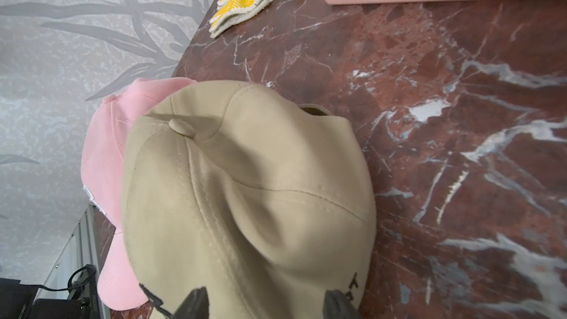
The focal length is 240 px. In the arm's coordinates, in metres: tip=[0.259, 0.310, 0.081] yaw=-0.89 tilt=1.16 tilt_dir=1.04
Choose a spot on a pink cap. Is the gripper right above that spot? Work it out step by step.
Pink cap: pixel (122, 296)
Going straight down, the gripper lands at: (301, 303)
Offset right in the image: about -0.253 m
Offset up in the image: about 0.017 m
Image right, in the arm's axes = (cos(yaw), sin(yaw)) = (cos(-0.89), sin(-0.89)) = (0.629, -0.777)
Image up, in the arm's axes = (-sin(yaw), cos(yaw)) = (0.777, 0.629)
Move = offset right * image right + offset up * image up = -0.253 * (0.629, -0.777) + 0.017 * (0.777, 0.629) = (-0.146, 0.207) m
Goal = tip + move = (0.259, 0.310) + (-0.146, 0.207) = (0.113, 0.517) m
Length of the move = sqrt((-0.146)^2 + 0.207^2) = 0.253 m
Lined up (within 0.02 m)? 0.253 >= 0.02, so no
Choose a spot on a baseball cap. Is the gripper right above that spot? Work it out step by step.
Baseball cap: pixel (249, 202)
Going straight down, the gripper lands at: (301, 303)
Offset right in the image: about -0.007 m
Offset up in the image: about 0.039 m
Image right, in the arm's axes = (cos(yaw), sin(yaw)) = (cos(-0.89), sin(-0.89)) = (0.629, -0.777)
Image up, in the arm's axes = (-sin(yaw), cos(yaw)) = (0.777, 0.629)
Move = offset right * image right + offset up * image up = -0.007 * (0.629, -0.777) + 0.039 * (0.777, 0.629) = (0.026, 0.030) m
Goal = tip + move = (0.259, 0.310) + (0.026, 0.030) = (0.285, 0.340) m
Length of the move = sqrt(0.026^2 + 0.030^2) = 0.040 m
Lined up (within 0.02 m)? 0.040 >= 0.02, so no
